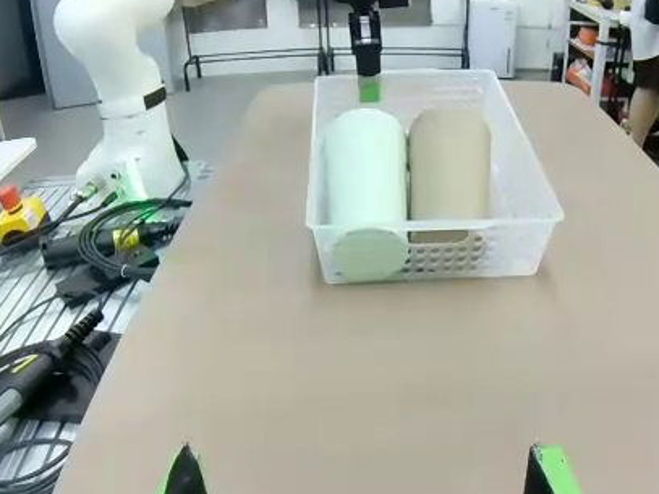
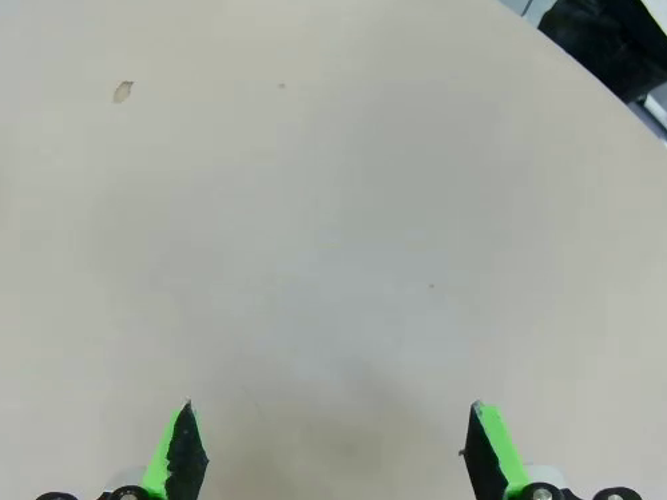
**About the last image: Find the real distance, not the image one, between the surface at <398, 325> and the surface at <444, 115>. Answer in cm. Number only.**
13.5

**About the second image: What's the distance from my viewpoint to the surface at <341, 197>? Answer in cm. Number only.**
27.1

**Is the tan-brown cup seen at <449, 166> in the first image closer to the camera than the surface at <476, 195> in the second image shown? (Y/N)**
N.

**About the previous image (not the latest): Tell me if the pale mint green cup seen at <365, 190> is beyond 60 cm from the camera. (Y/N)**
N.

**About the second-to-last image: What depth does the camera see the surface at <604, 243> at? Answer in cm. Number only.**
54.7

